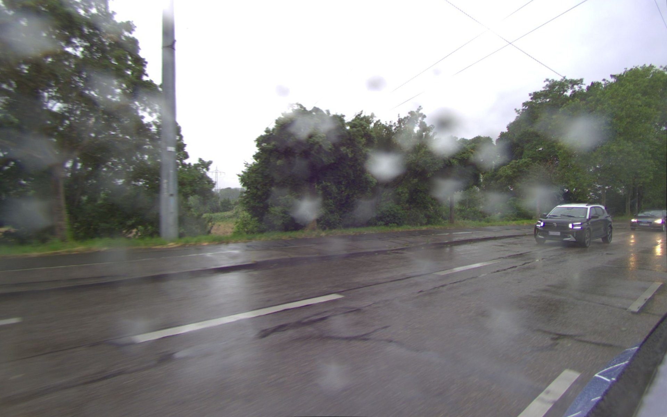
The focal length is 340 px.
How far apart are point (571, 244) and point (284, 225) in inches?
536

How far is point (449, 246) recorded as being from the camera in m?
12.6

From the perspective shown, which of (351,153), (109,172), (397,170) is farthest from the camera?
(397,170)

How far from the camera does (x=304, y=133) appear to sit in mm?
11703

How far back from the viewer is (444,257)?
9961 millimetres

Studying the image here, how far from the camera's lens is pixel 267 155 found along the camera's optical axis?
13939 mm

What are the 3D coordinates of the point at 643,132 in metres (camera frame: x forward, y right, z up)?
(32.26, 29.44, 6.50)

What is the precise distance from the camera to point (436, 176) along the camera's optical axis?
19855 mm

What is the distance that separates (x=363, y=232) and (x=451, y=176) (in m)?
7.61

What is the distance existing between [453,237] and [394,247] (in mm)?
4114

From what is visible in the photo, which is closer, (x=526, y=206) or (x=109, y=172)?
(x=109, y=172)

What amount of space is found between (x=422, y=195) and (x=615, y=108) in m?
23.8

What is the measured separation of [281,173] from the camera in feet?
46.7

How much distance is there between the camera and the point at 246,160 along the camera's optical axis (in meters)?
19.4

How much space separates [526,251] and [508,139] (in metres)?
46.4

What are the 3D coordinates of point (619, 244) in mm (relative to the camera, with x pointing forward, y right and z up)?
(13398, 11304, -1503)

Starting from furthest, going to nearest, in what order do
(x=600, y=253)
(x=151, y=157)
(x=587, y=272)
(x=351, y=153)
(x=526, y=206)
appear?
(x=526, y=206)
(x=351, y=153)
(x=151, y=157)
(x=600, y=253)
(x=587, y=272)

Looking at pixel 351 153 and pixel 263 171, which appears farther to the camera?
pixel 351 153

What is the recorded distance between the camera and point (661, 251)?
464 inches

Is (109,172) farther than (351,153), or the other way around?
(109,172)

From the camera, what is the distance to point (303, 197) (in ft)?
63.4

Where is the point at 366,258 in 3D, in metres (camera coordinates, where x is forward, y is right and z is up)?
(9.57, 1.04, -1.44)

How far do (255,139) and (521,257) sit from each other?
9.66 meters
